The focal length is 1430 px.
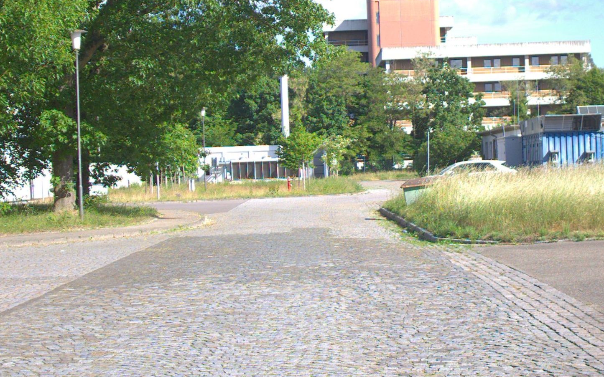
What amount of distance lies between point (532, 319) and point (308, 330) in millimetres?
2401

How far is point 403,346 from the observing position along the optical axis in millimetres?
12306

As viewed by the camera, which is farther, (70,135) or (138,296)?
(70,135)

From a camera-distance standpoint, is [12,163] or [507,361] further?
[12,163]

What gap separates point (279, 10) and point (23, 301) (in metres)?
26.9

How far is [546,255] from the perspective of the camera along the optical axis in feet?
77.9

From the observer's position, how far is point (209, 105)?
155ft

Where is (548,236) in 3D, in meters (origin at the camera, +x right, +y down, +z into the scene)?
(4.70, 0.92, 27.31)

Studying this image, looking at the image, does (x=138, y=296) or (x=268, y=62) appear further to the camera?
(x=268, y=62)

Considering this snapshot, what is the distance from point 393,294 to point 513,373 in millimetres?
6636

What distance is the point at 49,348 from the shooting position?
12.3 metres

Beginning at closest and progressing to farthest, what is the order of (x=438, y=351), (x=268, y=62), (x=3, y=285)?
(x=438, y=351) < (x=3, y=285) < (x=268, y=62)

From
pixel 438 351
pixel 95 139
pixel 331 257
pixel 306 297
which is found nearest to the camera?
pixel 438 351

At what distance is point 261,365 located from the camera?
1113cm

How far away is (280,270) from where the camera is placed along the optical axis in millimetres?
21746

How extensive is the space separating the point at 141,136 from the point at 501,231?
77.1ft

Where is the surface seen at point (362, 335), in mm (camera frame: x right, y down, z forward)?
(554, 1335, 13108)

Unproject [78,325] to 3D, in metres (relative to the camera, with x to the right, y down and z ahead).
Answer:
(-2.21, 1.35, 14.21)

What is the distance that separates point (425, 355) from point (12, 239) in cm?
2335

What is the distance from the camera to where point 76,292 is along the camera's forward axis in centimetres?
1846

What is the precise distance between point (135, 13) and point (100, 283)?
2566 cm

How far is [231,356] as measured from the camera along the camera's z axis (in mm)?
11616

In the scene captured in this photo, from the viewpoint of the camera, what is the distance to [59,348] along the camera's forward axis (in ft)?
40.4
